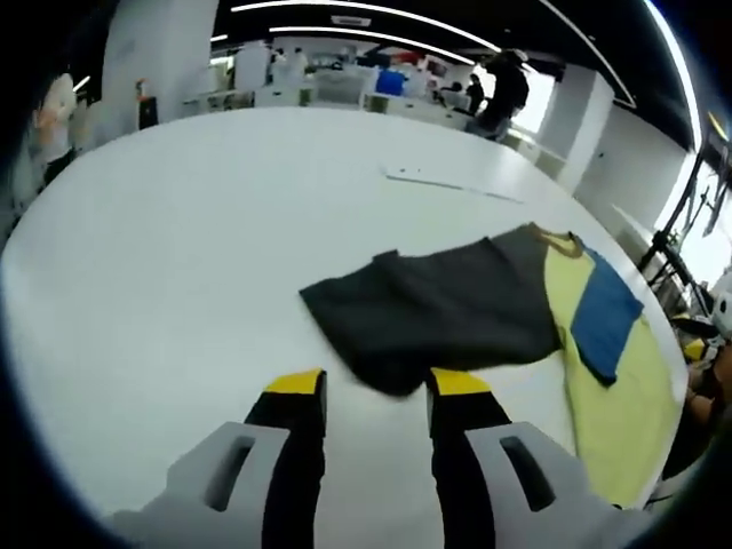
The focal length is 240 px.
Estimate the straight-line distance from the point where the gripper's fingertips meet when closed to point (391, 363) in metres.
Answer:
0.016

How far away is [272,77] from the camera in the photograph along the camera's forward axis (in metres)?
1.443

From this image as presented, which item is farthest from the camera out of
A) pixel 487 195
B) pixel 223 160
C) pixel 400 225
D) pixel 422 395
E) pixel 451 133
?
pixel 451 133

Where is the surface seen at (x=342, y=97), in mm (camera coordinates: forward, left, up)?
(1642, 281, 1432)

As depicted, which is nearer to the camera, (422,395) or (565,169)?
(422,395)

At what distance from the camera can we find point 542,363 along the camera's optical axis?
0.506 ft

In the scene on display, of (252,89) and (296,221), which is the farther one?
(252,89)

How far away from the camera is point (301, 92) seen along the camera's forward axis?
5.078 ft

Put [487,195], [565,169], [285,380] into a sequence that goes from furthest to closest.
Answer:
[565,169] > [487,195] > [285,380]

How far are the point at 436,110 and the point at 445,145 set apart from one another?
70.54 inches

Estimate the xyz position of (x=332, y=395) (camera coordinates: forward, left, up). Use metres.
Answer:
(0.120, 0.024, -0.069)

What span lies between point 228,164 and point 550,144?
4.666 metres

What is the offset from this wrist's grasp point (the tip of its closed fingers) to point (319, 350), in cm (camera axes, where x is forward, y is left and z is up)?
(1.4, 3.2, 0.2)

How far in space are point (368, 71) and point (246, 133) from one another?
1.779 metres

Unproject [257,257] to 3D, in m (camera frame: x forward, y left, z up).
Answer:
(0.180, 0.095, 0.010)

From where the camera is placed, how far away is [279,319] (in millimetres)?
147

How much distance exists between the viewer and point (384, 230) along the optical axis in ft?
0.772

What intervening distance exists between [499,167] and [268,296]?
624mm

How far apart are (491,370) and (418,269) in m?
0.100

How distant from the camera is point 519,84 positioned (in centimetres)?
144.7

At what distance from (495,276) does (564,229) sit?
1.005 feet

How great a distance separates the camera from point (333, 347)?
0.141 meters

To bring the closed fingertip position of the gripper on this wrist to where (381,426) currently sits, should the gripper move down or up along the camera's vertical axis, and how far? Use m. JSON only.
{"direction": "down", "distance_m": 0.034}

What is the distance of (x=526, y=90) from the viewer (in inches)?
58.74

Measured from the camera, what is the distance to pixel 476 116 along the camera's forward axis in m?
1.910

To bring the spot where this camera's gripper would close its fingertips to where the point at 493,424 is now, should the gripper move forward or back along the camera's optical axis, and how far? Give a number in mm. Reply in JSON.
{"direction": "back", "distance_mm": 63}
